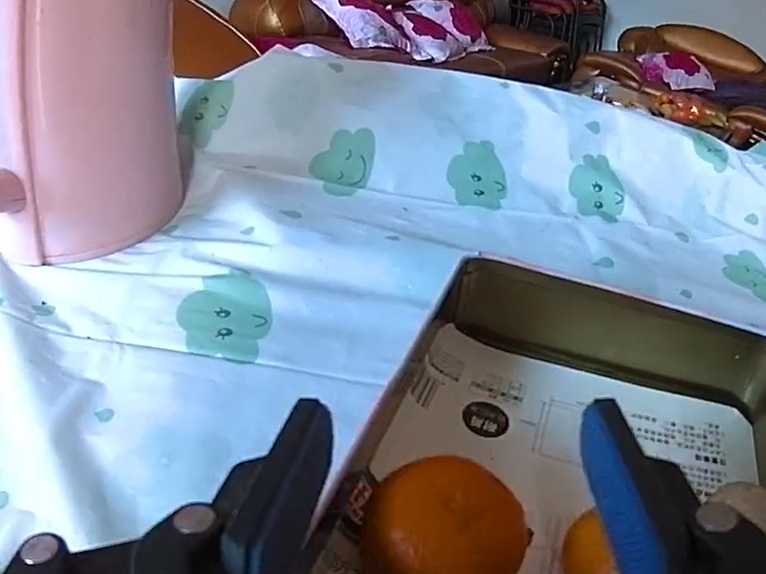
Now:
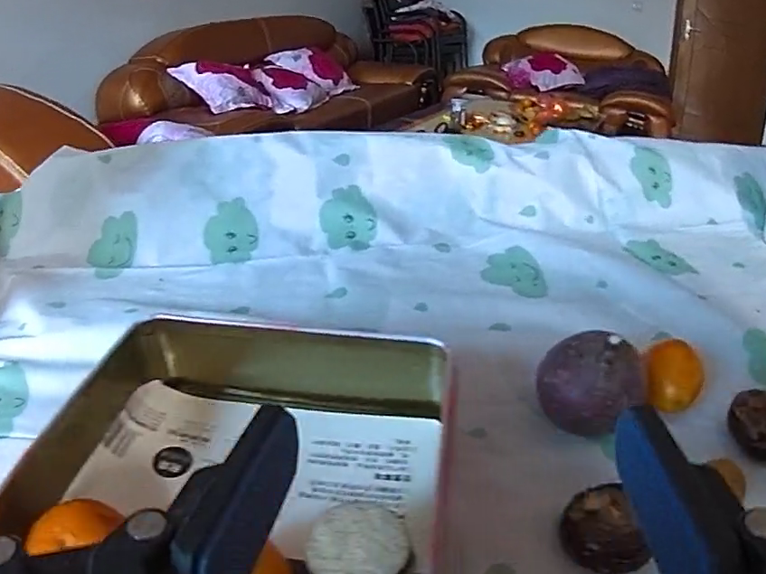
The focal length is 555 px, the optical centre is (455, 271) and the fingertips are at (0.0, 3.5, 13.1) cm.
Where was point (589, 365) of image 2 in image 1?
out of view
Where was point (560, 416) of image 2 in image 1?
out of view
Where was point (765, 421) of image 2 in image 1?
out of view
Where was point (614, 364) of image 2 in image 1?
out of view
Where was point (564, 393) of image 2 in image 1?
out of view
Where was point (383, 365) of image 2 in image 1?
[711, 349]
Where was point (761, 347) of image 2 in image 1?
out of view
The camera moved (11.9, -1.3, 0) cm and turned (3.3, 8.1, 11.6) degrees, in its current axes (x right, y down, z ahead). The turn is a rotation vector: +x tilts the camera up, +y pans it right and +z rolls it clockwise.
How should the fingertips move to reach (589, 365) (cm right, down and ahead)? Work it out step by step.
Same point in image 1: out of view, so can't triangulate
Depth by eye ~ 22.8 cm
Right of the camera ~ 5.7 cm
Down from the camera ~ 4.0 cm
Offset = (right, down, depth) - fingertips = (5.7, 4.0, 22.8) - (0.0, 3.5, 13.1) = (5.7, 0.5, 9.7) cm
Between the fingers? no
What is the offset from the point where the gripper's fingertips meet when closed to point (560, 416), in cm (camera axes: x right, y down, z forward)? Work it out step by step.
Same point in image 1: out of view, so can't triangulate
Depth by eye ~ 23.3 cm
Right of the camera ~ 4.6 cm
Down from the camera ~ 6.3 cm
Offset = (right, down, depth) - fingertips = (4.6, 6.3, 23.3) - (0.0, 3.5, 13.1) = (4.6, 2.8, 10.2) cm
Between the fingers? no
